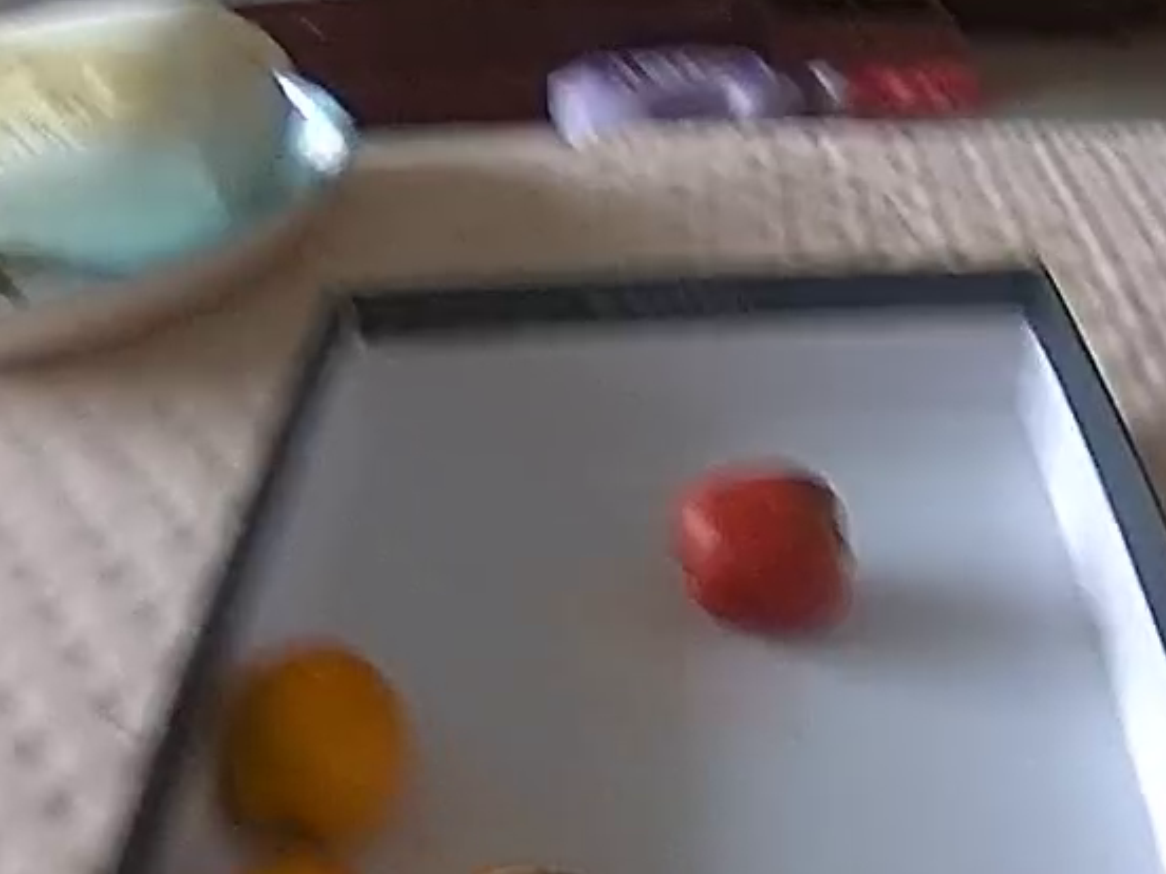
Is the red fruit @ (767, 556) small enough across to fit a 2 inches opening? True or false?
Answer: true
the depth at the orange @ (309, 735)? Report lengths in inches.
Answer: approximately 10 inches
